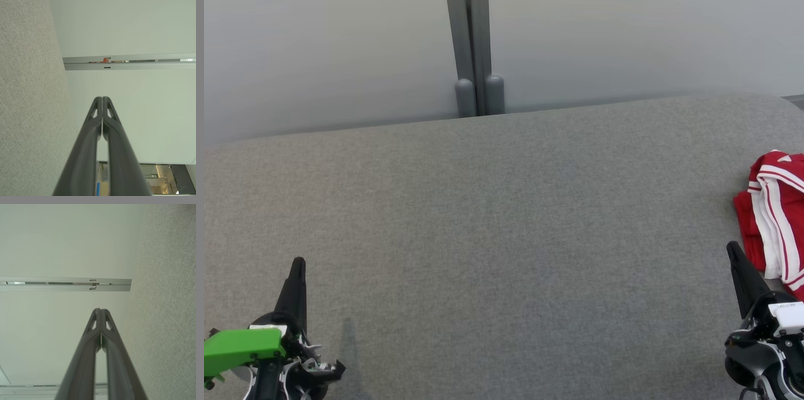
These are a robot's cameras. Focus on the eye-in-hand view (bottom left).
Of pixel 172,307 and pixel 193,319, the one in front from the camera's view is pixel 193,319.
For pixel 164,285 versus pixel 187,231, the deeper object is pixel 164,285.
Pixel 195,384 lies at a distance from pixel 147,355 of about 14 cm.
